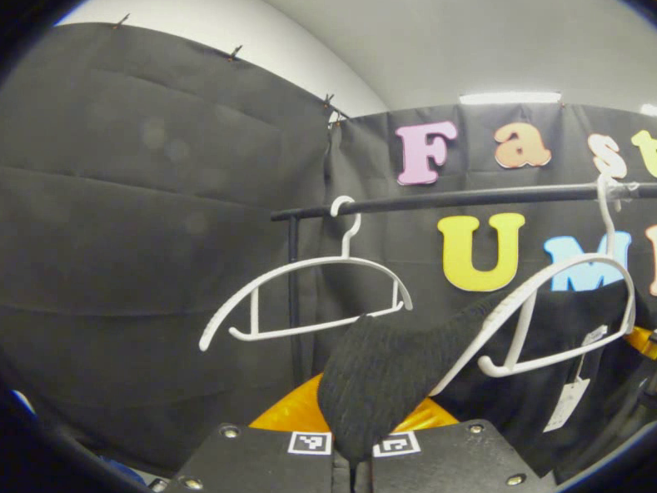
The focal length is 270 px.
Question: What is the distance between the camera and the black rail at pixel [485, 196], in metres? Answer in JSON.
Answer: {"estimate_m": 0.243}

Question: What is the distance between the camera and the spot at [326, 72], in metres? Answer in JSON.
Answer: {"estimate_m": 1.969}

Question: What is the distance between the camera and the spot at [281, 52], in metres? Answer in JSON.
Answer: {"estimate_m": 1.449}

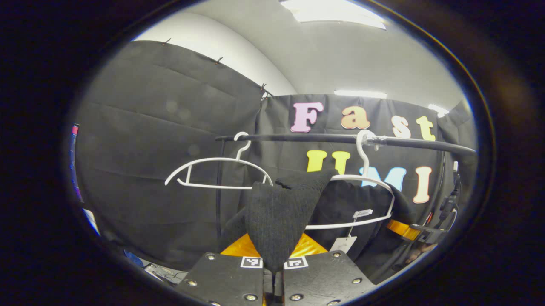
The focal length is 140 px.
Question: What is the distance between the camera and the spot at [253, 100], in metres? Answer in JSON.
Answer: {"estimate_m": 1.420}

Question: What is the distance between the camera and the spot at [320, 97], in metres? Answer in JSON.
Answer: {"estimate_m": 1.073}

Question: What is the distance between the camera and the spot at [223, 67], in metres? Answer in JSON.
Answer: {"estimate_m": 1.003}

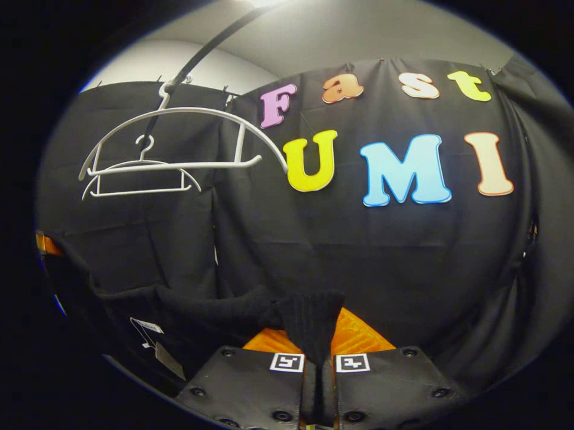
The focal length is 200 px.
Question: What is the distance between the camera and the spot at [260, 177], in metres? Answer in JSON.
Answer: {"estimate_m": 1.088}

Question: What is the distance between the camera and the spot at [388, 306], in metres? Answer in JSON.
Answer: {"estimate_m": 0.616}

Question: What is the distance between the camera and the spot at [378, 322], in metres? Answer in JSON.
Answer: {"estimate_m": 0.632}

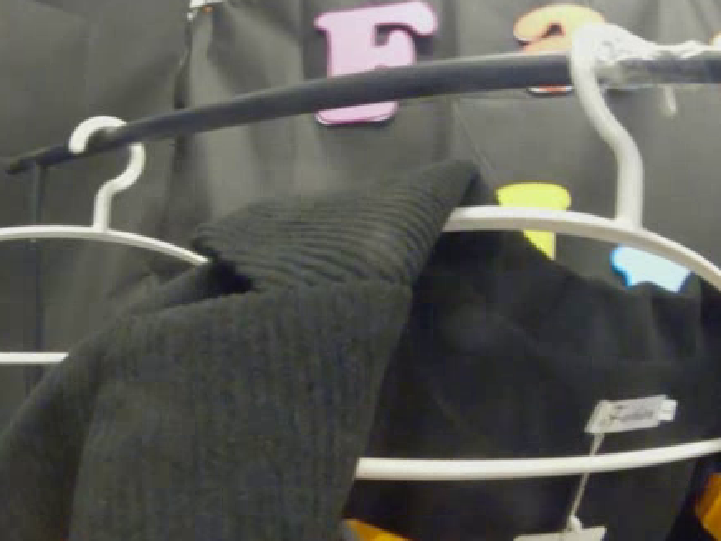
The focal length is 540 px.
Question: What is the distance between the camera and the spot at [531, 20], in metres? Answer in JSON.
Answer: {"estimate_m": 0.990}

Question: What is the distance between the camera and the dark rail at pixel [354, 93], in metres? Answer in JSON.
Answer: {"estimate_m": 0.241}

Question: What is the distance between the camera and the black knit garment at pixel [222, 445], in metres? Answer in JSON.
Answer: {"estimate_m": 0.083}

